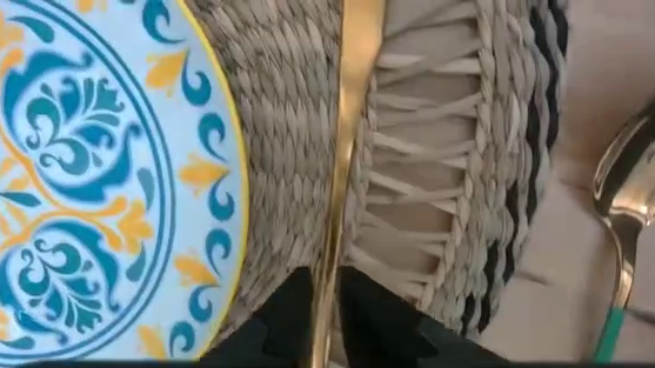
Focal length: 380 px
Tell me how much farther the gripper must advance to line up with the green-handled spoon at pixel (625, 223).
I'd say 1.3 in.
How far apart are the fingertips and the gold knife at pixel (355, 118)?
The gap is 2.4 in.
Vertical offset of the green-handled spoon at pixel (625, 223) w.r.t. gripper axis, gripper frame.
Offset is 0.1 in up.
How far left or right of the fingertips is the green-handled spoon at pixel (625, 223)?
Close to 4.5 in right.
